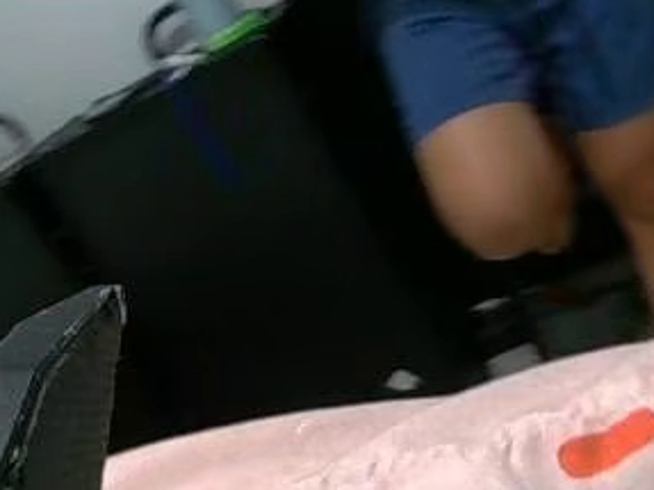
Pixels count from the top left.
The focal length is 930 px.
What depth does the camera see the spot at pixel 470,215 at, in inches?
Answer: 39.0 in
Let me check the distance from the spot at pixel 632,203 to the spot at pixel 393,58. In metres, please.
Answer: 0.322 m
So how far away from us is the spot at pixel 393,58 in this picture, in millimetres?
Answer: 1080 mm
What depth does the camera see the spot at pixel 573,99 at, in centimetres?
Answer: 105.2 cm
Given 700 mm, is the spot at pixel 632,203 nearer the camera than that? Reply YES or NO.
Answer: NO
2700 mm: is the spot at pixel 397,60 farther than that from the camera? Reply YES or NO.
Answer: NO
